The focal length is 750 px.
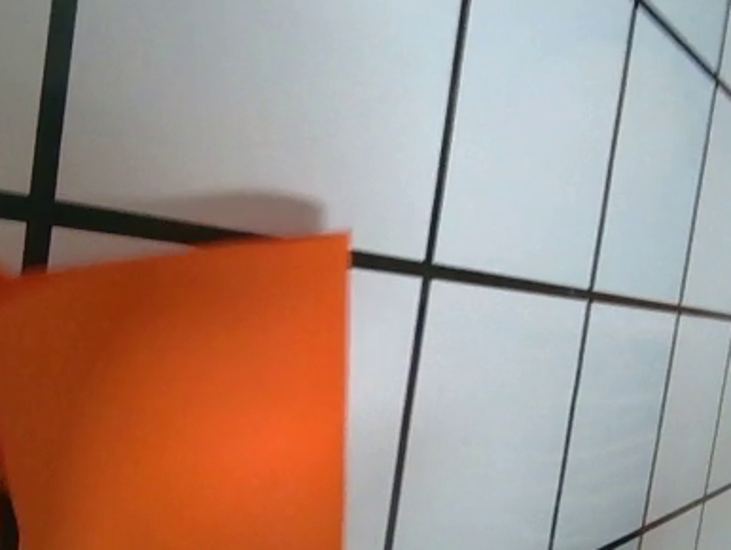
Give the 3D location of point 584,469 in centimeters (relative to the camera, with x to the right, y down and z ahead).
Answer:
(8.0, 7.1, 27.6)

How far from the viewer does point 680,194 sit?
322 mm

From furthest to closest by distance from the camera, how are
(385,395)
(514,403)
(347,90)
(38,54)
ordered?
(514,403) → (385,395) → (347,90) → (38,54)

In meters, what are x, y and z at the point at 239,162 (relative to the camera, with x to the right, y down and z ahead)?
(-0.022, -0.020, 0.133)

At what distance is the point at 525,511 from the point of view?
242 mm

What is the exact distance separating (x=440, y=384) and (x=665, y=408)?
0.624 feet

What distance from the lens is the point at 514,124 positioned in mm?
207

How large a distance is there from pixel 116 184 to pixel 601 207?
0.187 meters

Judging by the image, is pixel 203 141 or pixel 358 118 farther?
pixel 358 118

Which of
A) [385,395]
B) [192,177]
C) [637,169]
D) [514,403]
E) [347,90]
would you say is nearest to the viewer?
[192,177]

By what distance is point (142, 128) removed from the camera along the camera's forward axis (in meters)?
0.117

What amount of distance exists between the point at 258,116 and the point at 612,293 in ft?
0.595

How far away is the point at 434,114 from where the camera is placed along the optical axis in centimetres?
17.7

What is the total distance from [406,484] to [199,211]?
0.309ft

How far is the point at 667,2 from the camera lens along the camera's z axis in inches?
11.17

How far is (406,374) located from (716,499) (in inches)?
13.38

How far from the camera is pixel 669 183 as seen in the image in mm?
308

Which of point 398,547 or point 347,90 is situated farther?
point 398,547

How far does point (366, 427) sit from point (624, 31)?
0.546 feet

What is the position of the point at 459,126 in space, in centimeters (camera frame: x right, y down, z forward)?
(2.2, -3.6, 18.7)

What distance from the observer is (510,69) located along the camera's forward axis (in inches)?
7.96

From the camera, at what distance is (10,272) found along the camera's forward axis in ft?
0.333
